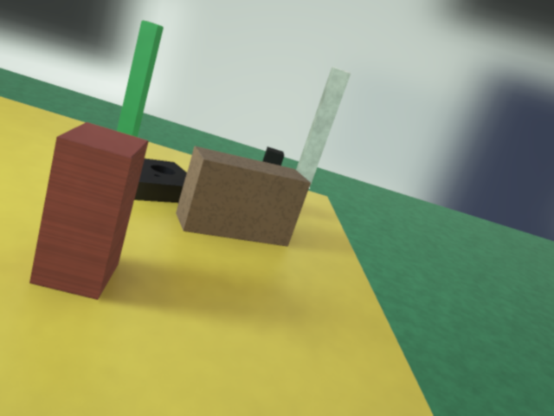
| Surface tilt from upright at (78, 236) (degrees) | 0 deg |
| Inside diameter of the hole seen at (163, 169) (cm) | 3 centimeters |
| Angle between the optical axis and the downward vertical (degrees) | 73 deg |
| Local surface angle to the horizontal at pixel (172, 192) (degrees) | 90 deg |
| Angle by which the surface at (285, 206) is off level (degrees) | 90 deg |
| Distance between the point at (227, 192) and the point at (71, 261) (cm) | 21 centimeters |
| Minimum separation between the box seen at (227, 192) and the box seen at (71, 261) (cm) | 12 centimeters |
